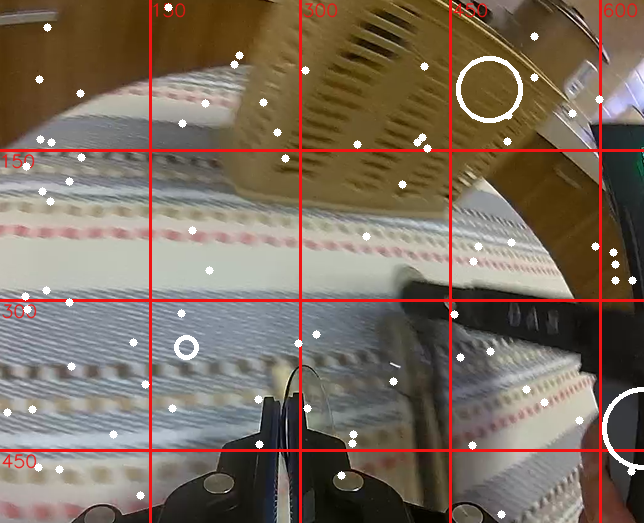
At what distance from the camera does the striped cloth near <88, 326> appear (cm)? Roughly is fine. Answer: 14 cm
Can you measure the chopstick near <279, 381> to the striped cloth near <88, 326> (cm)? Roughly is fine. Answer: 9 cm
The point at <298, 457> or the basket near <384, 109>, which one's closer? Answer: the point at <298, 457>
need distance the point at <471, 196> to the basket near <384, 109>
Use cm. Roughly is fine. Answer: 21 cm
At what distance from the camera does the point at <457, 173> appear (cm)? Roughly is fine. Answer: 25 cm
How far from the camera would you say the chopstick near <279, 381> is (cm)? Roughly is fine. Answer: 16 cm
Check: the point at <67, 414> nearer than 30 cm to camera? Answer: yes
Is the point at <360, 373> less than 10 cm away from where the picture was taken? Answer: no
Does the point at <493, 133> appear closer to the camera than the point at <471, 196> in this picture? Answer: yes
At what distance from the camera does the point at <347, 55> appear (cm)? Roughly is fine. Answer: 15 cm
